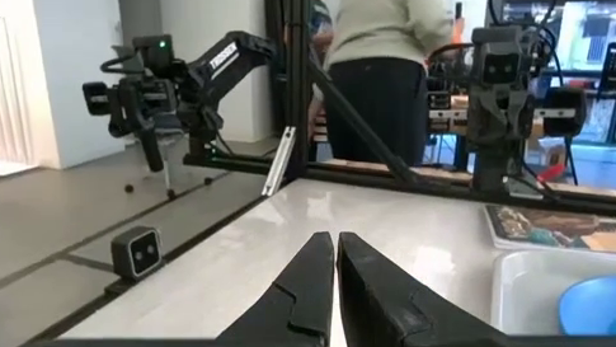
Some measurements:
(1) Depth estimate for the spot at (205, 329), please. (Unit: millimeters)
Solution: Approximately 369 millimetres.
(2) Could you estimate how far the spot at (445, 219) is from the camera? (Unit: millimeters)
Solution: 637 millimetres, roughly.
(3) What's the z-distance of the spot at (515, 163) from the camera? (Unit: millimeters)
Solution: 701 millimetres or so.
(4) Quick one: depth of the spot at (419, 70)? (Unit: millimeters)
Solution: The depth is 1046 millimetres.
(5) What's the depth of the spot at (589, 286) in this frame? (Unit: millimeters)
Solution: Somewhere near 415 millimetres.
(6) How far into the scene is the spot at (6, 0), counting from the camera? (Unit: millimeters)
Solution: Around 3230 millimetres.
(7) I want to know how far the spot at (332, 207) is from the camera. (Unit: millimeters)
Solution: That's 685 millimetres.
